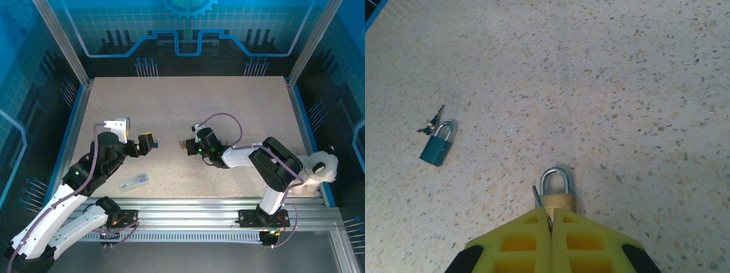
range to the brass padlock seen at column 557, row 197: 13.4 centimetres
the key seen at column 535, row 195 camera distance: 14.6 centimetres
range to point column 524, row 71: 20.1 centimetres
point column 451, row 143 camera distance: 20.4 centimetres
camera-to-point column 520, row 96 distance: 19.2 centimetres
